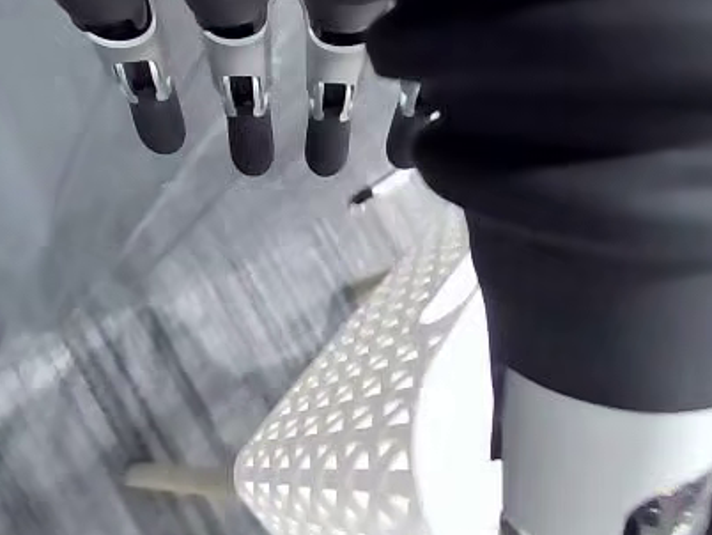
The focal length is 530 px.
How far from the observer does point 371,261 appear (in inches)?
30.57

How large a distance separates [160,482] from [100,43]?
531mm

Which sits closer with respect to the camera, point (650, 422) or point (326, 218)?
point (650, 422)

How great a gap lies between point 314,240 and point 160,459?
323 millimetres

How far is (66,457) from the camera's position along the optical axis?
530 millimetres

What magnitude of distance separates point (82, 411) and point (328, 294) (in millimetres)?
319

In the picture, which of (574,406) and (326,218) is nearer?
(574,406)

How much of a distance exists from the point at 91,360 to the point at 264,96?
0.502 metres

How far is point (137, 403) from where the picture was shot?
0.576m

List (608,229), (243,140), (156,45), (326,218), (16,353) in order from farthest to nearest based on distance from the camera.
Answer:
(326,218) > (16,353) > (243,140) > (156,45) > (608,229)

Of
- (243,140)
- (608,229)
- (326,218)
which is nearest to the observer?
(608,229)

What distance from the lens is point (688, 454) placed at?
0.062 metres

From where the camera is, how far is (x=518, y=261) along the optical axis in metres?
0.061

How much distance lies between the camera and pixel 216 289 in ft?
2.137

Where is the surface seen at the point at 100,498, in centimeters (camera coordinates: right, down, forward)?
(-25.0, 22.4, 53.8)

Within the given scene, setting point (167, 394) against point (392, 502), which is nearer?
point (392, 502)

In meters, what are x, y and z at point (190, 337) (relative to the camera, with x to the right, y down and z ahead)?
(-0.192, 0.080, 0.623)

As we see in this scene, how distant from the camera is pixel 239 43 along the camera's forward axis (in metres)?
0.116

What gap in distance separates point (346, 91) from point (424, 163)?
0.322 ft

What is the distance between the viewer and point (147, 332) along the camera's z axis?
0.599 metres

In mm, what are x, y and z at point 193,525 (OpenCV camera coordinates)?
(-169, 267, 576)

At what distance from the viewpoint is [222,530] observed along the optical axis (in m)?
0.589

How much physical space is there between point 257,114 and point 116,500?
51.7cm
